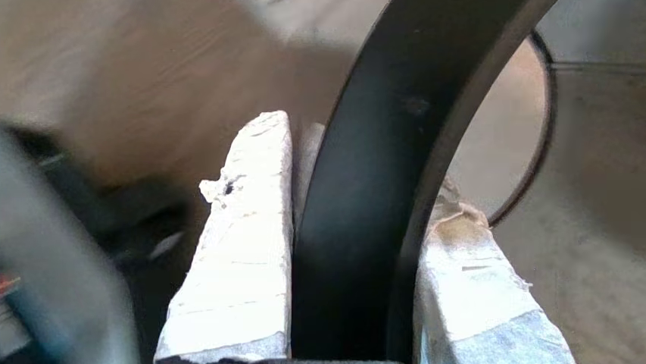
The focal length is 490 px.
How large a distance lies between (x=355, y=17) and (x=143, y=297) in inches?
16.70

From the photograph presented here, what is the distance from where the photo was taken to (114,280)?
1.495ft

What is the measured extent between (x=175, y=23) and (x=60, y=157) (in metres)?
0.281

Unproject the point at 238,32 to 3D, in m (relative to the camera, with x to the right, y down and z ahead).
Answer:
(-0.120, -0.213, 0.677)

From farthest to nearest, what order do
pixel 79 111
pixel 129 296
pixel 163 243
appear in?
pixel 79 111 > pixel 163 243 > pixel 129 296

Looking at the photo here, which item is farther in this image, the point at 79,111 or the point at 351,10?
the point at 79,111

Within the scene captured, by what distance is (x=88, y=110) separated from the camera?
75.4cm

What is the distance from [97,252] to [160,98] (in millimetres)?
316

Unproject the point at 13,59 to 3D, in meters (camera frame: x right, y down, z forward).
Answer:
(-0.528, -0.208, 0.784)

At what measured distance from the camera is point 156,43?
28.24 inches

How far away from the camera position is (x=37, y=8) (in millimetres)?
777

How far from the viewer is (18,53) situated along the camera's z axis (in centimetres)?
78.3

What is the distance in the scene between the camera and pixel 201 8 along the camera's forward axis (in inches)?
27.35

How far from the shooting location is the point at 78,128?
2.490ft

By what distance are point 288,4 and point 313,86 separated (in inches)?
4.72

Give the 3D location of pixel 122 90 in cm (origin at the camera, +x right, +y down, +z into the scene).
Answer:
(-31.4, -14.2, 73.5)

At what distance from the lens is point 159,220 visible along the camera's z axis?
616 millimetres

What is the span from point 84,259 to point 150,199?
0.563ft

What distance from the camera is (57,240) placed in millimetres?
461

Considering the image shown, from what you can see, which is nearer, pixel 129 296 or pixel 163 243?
pixel 129 296

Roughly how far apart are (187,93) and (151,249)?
24.7cm

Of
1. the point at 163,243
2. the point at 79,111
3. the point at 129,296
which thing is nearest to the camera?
the point at 129,296
